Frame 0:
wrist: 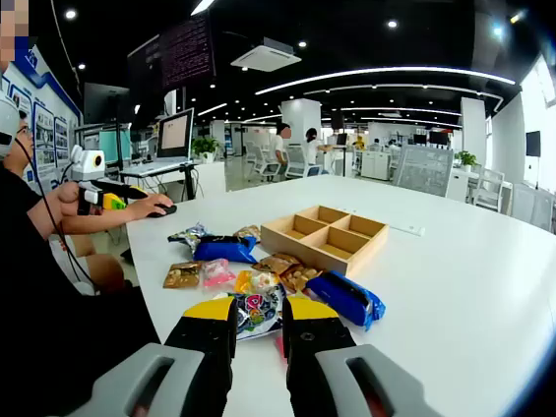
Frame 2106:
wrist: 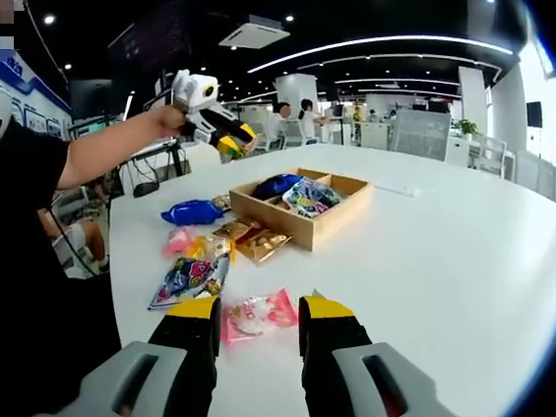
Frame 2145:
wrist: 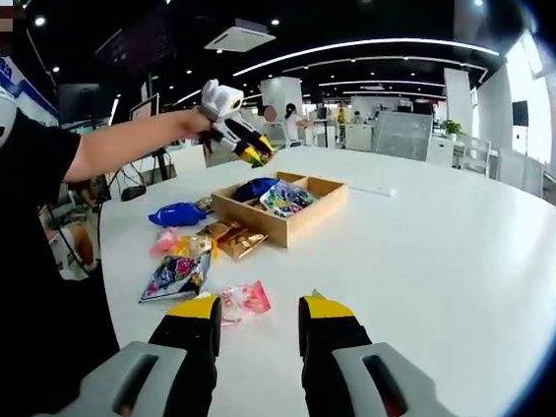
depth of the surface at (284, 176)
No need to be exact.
52 centimetres.
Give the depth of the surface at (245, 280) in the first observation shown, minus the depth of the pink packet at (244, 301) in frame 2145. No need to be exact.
12 centimetres.
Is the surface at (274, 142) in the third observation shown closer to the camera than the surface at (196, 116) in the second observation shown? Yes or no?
No.
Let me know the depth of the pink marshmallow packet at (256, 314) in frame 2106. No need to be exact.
16 centimetres.
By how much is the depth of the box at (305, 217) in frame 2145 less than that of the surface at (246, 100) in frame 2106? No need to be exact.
478 centimetres.
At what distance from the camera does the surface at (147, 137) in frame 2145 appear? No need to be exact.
34 centimetres.
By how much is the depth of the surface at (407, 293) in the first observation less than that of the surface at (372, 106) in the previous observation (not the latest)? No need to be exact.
468 centimetres.
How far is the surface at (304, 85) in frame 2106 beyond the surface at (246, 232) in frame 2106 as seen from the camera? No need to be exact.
469 centimetres.
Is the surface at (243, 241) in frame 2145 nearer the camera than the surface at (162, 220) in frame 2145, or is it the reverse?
The surface at (243, 241) in frame 2145.
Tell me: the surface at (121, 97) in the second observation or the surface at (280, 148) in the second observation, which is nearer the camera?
The surface at (121, 97) in the second observation.
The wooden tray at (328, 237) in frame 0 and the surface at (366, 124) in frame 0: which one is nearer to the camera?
The wooden tray at (328, 237) in frame 0.
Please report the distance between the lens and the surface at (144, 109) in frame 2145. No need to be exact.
77 centimetres.
